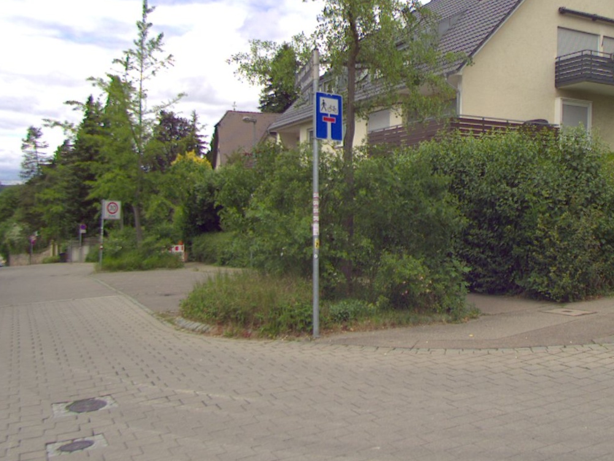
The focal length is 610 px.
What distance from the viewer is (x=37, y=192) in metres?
69.9

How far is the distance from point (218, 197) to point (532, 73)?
1603cm

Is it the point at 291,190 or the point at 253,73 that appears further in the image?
the point at 253,73

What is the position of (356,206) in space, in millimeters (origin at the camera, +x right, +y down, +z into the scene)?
(769, -356, 9312)

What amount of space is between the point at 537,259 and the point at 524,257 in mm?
348

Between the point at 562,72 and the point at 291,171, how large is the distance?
56.5 ft

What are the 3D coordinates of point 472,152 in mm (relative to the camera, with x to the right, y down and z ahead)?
(3559, -1617, 12773)

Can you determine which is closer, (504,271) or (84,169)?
(504,271)

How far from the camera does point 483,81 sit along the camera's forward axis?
2109cm

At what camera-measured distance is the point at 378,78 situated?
28.8ft

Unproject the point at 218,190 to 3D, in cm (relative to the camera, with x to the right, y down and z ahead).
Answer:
(-149, -66, 1048)

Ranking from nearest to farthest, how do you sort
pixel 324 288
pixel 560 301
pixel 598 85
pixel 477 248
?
pixel 324 288, pixel 560 301, pixel 477 248, pixel 598 85

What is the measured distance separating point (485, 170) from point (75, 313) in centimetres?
860

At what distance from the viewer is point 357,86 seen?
10577mm

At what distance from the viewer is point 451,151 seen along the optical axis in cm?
1265

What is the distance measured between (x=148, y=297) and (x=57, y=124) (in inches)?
766

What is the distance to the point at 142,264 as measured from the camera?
2976 cm

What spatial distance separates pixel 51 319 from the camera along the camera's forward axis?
10.8 metres

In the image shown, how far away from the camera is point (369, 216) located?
10812 millimetres

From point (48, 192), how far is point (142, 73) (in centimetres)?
3943

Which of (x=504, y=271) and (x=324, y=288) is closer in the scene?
(x=324, y=288)

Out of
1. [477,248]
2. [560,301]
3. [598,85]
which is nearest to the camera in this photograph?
[560,301]

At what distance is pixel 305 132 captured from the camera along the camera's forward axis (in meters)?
34.8
